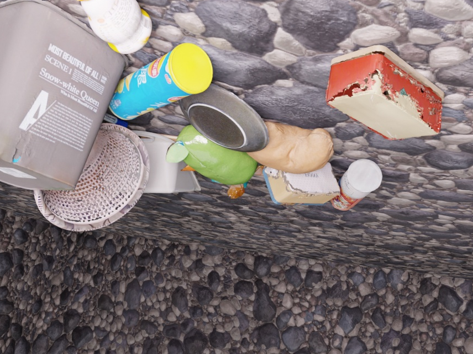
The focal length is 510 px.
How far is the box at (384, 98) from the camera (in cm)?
68.7
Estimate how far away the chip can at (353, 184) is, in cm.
113.5
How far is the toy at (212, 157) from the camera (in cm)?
106.5
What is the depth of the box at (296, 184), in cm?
106.2
